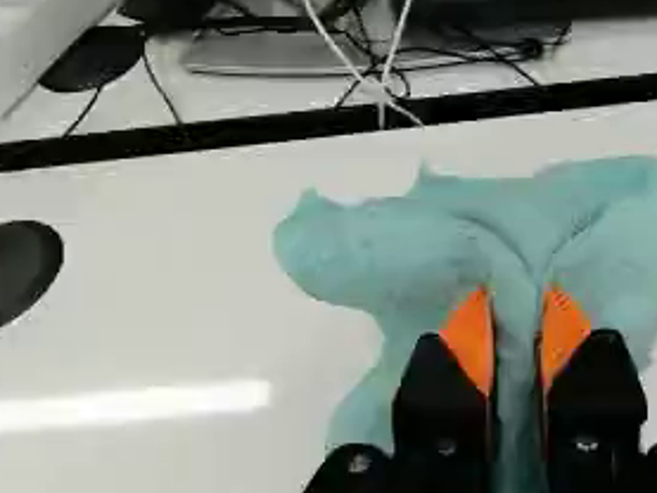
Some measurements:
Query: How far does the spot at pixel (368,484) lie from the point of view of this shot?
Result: Looks like 4.9 inches.
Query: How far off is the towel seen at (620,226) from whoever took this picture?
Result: Roughly 6.2 inches from the viewpoint.
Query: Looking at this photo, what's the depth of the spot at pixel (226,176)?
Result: Somewhere near 17.9 inches.
